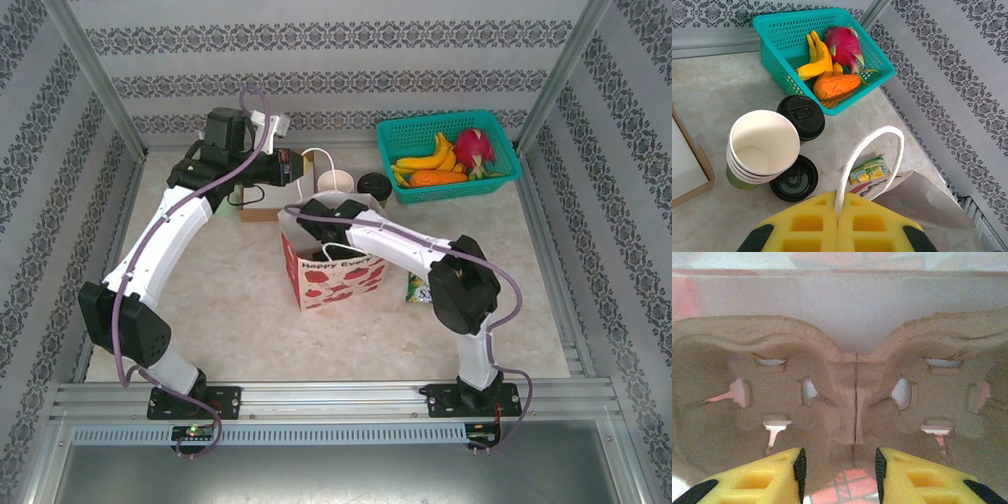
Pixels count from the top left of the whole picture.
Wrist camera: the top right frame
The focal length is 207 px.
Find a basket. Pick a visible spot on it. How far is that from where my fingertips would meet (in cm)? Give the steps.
Where the fingertips would meet: at (838, 203), depth ≈ 9.4 cm
Basket: at (781, 44), depth ≈ 52.7 cm
Ahead = object depth − fingertip depth = 52.7 − 9.4 = 43.3 cm
Right of the fingertips ≈ -14.1 cm
Down from the fingertips ≈ -24.8 cm
Straight-line distance = √(ahead² + right² + down²) = √(43.3² + (-14.1)² + (-24.8)²) = 51.9 cm
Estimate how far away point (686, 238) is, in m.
0.297
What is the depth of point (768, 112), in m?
0.277
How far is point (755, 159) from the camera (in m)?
0.345
